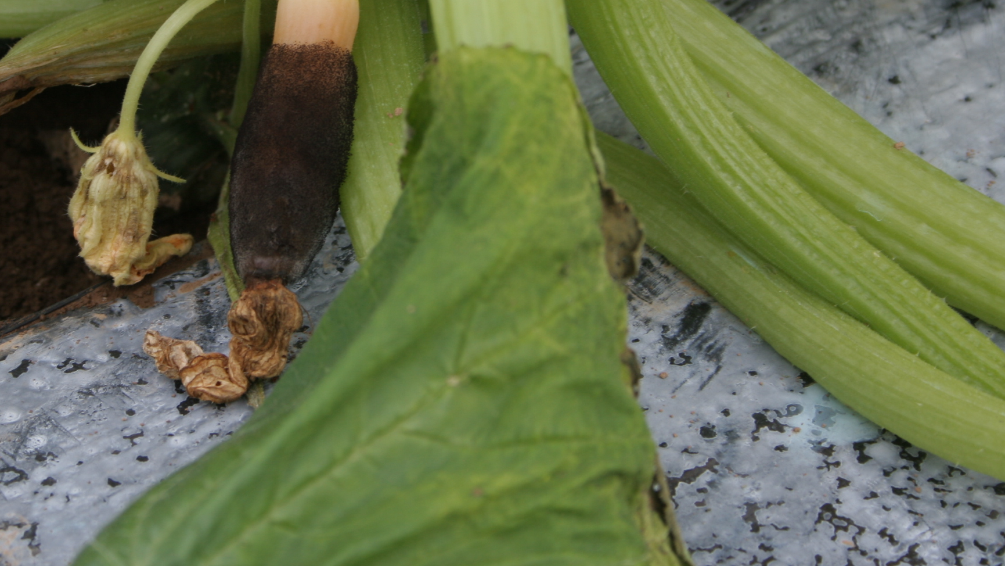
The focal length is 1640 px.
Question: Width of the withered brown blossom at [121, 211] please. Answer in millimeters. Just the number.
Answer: 25

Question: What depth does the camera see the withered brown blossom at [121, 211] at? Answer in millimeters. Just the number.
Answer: 467

